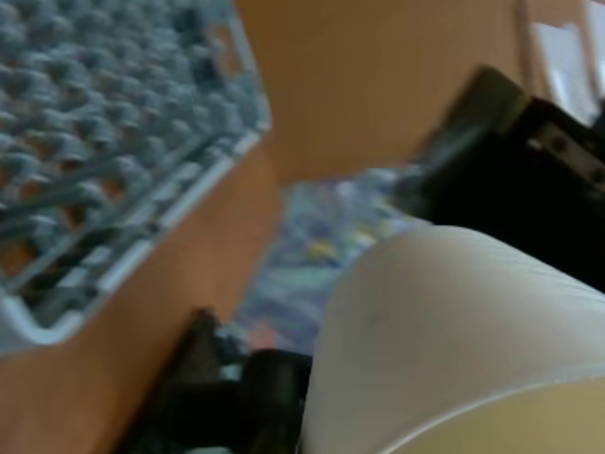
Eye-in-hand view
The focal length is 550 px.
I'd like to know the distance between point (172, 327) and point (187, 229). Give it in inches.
about 5.0 inches
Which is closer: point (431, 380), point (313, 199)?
point (431, 380)
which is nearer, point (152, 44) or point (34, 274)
point (34, 274)
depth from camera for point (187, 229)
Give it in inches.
about 26.0 inches
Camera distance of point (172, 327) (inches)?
about 23.2 inches
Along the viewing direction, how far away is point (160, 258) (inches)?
about 23.5 inches
